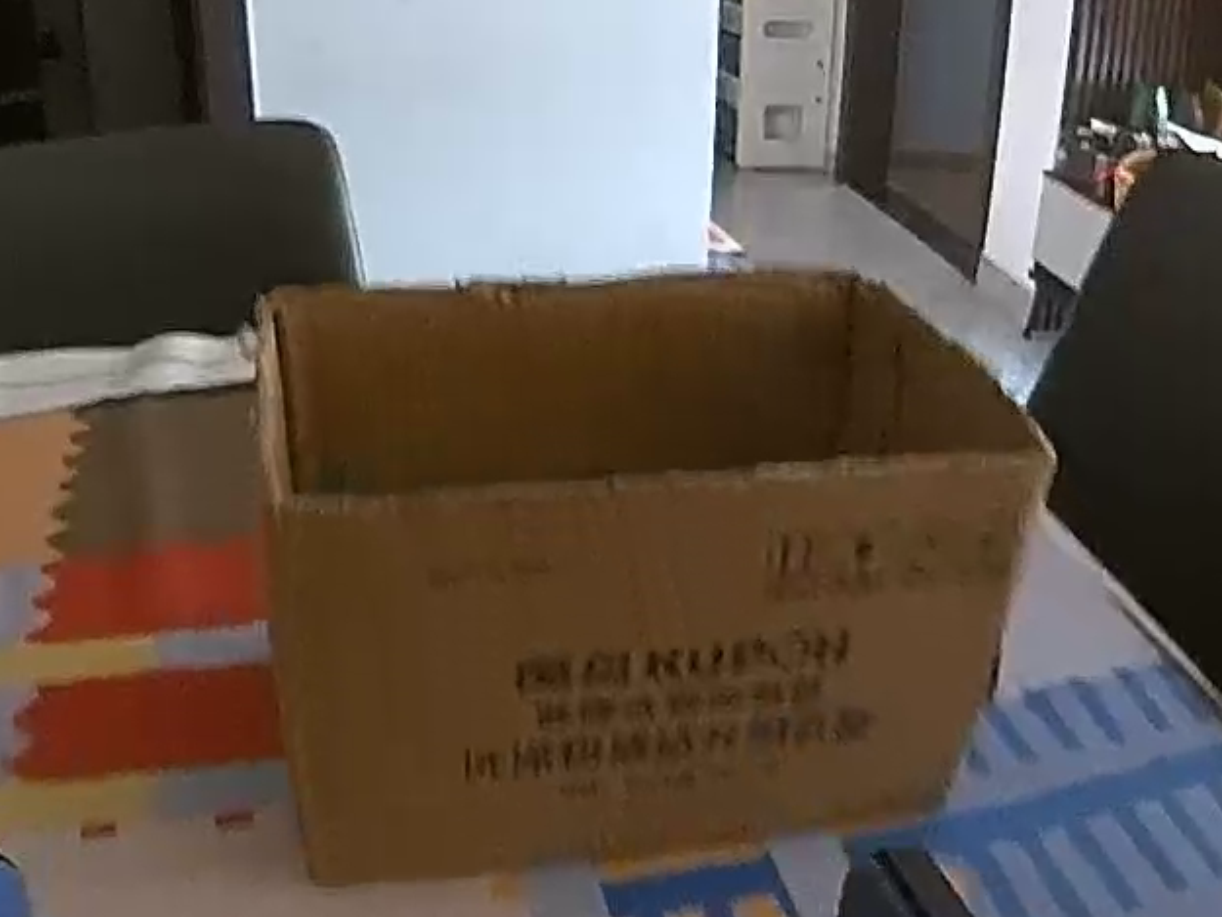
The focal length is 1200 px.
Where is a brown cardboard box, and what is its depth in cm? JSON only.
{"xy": [638, 564], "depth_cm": 32.2}
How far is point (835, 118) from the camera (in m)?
3.51
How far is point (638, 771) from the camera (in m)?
0.37
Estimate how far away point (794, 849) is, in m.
0.40
